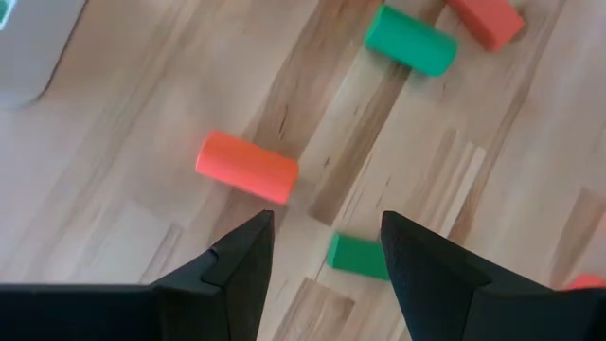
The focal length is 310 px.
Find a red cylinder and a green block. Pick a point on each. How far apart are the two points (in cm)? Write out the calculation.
Red cylinder: at (247, 168), depth ≈ 19.3 cm
Green block: at (359, 256), depth ≈ 21.5 cm
Offset in the image plane ≈ 9.6 cm
Depth offset = 21.5 − 19.3 = 2.2 cm
Total distance = √(offset in the image plane² + depth offset²) = √(9.6² + 2.2²) = 9.8 cm
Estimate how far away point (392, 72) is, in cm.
23.7
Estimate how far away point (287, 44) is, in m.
0.224
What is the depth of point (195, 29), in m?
0.214
